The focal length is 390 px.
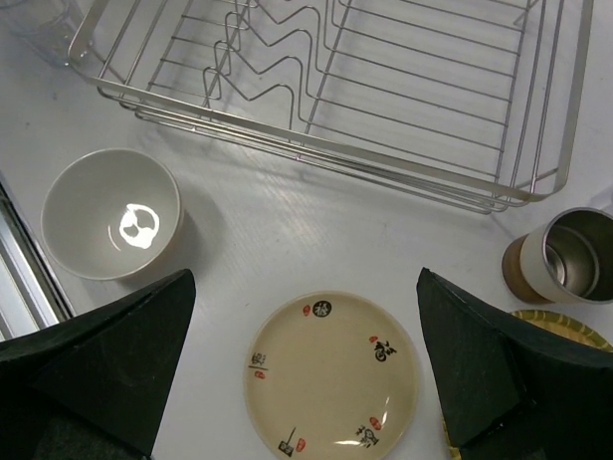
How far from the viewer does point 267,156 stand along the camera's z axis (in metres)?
0.409

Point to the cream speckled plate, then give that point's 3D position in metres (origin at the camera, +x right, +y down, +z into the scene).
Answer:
(330, 382), at (0.022, 0.137, 0.350)

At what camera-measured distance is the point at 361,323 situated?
362 millimetres

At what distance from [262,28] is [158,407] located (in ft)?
1.421

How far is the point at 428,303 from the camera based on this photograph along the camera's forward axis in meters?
0.133

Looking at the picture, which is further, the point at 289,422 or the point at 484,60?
the point at 484,60

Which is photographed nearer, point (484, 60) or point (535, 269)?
point (535, 269)

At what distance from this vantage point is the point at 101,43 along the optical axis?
44.6cm

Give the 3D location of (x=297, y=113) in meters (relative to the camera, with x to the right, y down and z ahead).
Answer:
(-0.010, -0.125, 0.420)

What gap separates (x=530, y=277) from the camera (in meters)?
0.326

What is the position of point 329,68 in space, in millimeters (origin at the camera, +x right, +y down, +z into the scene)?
(26, -179, 432)

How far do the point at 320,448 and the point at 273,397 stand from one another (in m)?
0.059

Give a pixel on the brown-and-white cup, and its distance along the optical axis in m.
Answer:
(564, 258), 0.361 m

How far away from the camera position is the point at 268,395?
1.135ft

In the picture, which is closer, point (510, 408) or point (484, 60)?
point (510, 408)

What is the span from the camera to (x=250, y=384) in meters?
0.344

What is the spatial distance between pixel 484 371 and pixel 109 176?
367 millimetres

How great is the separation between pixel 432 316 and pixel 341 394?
0.249 meters

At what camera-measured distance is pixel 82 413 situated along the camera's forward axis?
0.269 ft

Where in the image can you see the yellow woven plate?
[549,323]

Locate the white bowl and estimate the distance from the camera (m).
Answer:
(111, 213), 0.396 m
